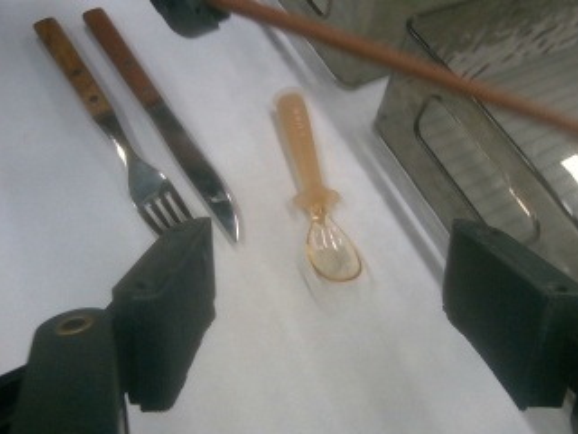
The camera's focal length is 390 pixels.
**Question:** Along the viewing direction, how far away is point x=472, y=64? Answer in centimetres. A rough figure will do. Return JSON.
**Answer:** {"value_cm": 26}

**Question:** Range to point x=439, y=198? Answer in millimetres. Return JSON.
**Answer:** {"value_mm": 220}

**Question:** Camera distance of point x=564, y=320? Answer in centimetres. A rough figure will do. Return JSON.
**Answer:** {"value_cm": 7}

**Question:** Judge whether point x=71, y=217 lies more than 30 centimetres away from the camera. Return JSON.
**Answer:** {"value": false}

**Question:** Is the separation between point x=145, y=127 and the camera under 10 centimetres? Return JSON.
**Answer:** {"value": false}

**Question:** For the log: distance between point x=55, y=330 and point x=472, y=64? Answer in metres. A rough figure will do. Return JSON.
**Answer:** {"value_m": 0.28}

